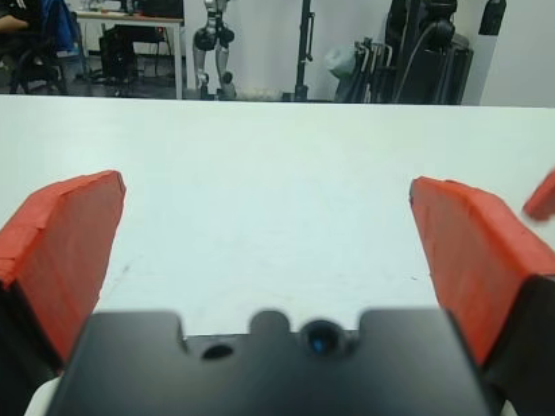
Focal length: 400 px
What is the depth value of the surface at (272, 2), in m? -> approximately 2.377m
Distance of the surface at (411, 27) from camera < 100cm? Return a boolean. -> false
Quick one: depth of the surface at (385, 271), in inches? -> approximately 10.2in
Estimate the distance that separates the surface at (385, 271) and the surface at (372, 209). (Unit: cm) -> approximately 9.4cm
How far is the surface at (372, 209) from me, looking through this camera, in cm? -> approximately 34.4cm
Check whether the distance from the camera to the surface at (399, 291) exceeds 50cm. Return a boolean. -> false
